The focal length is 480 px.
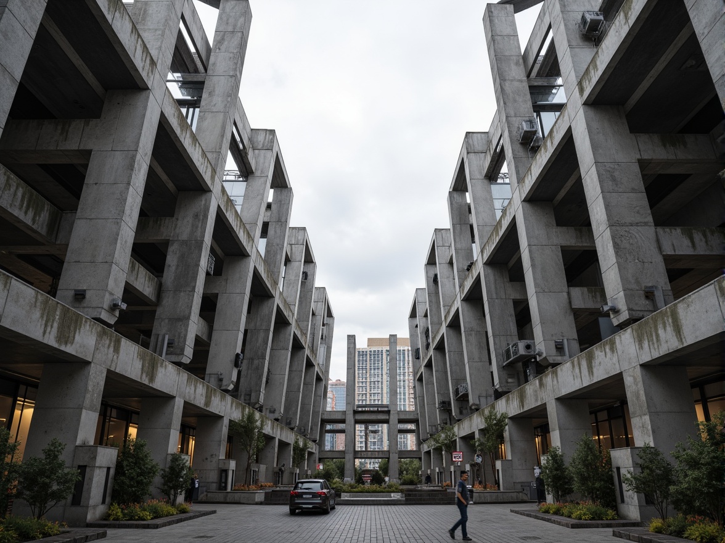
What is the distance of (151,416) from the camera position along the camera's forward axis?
2016cm

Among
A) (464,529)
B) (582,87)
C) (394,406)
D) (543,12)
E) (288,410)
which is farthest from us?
(394,406)

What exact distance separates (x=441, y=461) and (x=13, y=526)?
46268mm

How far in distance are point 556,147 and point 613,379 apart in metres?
10.5

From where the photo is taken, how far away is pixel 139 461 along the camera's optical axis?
50.9 feet

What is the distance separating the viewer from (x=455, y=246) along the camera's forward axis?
136ft

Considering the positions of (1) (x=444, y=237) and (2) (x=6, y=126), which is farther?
(1) (x=444, y=237)

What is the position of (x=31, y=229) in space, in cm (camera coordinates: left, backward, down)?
(1139, -1652, -143)

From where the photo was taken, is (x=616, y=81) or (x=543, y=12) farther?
(x=543, y=12)

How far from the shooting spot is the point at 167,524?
47.8 ft

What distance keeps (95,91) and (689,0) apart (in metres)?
19.7

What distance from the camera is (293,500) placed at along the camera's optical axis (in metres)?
19.5

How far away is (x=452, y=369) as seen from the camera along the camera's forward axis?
43.8 meters

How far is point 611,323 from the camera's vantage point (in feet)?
58.3

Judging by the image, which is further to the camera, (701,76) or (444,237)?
(444,237)

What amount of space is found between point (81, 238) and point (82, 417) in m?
6.17

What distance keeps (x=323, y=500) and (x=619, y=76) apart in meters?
19.8

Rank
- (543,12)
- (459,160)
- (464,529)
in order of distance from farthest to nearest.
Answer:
(459,160) > (543,12) > (464,529)

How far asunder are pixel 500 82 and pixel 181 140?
730 inches

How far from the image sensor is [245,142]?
34750mm

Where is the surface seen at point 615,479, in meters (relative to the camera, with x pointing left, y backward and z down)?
(-7.95, -15.06, 6.52)

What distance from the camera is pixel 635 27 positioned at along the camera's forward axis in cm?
1530

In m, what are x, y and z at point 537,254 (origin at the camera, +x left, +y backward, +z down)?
(-8.71, -23.89, -0.84)
